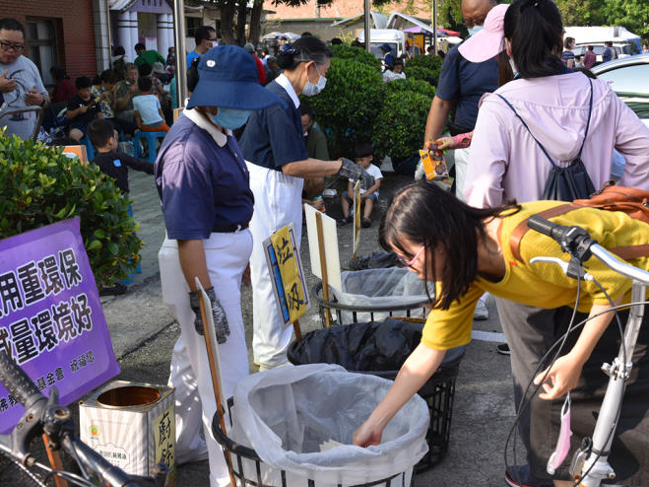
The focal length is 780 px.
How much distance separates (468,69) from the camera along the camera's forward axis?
4.69m

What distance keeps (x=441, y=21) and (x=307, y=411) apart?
169 ft

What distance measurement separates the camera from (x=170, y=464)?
131 inches

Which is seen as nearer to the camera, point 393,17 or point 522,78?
point 522,78

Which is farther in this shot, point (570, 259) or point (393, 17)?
point (393, 17)

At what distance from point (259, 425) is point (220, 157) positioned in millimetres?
1142

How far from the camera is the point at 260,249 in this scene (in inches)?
178

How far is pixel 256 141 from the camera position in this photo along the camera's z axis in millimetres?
4463

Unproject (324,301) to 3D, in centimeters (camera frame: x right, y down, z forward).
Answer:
(0, 30, 399)

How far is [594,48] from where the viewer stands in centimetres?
4298

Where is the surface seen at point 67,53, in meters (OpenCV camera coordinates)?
(-5.16, -3.81, 15.80)

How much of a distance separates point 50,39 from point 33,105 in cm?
976

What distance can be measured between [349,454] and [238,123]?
4.78 ft

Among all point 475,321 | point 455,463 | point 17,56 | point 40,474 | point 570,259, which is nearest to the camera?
point 40,474

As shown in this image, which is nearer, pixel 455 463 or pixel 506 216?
pixel 506 216

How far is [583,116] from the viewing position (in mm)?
2889

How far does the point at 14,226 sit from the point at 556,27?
7.72 ft

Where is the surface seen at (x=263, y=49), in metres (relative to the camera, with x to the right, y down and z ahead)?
(-1.53, -4.86, 19.60)

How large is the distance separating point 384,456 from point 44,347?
1.56 metres

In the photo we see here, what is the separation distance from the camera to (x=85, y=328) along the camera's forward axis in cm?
352

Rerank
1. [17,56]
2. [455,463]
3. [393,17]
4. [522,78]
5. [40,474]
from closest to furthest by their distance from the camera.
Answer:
[40,474], [522,78], [455,463], [17,56], [393,17]

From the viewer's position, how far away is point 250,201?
3.41 metres

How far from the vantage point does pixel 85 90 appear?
1070 centimetres
